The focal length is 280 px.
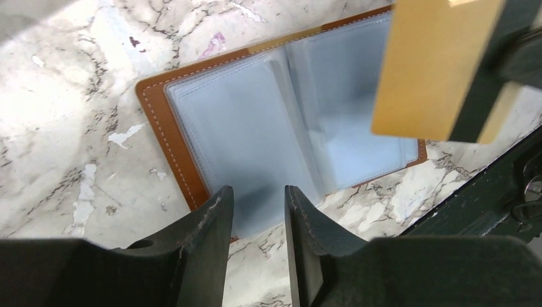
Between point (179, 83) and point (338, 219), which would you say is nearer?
point (179, 83)

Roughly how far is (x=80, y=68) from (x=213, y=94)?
0.192 ft

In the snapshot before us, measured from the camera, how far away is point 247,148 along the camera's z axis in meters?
0.148

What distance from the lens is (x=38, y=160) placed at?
125 mm

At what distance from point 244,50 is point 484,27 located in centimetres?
10.1

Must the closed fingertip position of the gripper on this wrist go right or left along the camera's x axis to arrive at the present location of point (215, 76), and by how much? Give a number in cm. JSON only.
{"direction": "left", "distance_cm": 2.1}

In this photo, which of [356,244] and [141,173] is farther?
[141,173]

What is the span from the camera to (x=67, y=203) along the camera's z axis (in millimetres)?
135

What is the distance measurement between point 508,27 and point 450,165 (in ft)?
0.505

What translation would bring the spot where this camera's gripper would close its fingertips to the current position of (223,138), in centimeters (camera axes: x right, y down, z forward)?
(-1.9, -2.8, -0.7)

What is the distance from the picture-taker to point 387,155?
17.7 cm

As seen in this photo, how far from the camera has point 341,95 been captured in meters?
0.159

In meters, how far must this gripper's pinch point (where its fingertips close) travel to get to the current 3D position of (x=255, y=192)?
0.009

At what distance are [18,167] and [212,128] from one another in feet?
0.288

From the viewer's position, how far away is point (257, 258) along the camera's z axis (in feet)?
0.604

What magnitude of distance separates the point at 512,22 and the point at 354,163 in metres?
0.097

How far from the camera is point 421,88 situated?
115 millimetres

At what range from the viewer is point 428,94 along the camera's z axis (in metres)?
0.116

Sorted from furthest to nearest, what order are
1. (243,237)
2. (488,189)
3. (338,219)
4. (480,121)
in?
(488,189) → (338,219) → (243,237) → (480,121)

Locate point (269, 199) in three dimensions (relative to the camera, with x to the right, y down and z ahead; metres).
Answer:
(-0.003, 0.025, 0.161)

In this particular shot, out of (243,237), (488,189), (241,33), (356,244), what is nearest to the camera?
(356,244)

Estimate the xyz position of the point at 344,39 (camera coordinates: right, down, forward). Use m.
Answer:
(0.039, -0.064, 0.152)

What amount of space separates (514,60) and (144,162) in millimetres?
164

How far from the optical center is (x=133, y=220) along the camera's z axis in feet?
0.487

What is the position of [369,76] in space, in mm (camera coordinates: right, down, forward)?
(55, -47, 160)

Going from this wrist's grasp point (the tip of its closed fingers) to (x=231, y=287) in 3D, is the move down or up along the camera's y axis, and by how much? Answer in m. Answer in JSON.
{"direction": "down", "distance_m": 0.068}

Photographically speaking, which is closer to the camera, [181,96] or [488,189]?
[181,96]
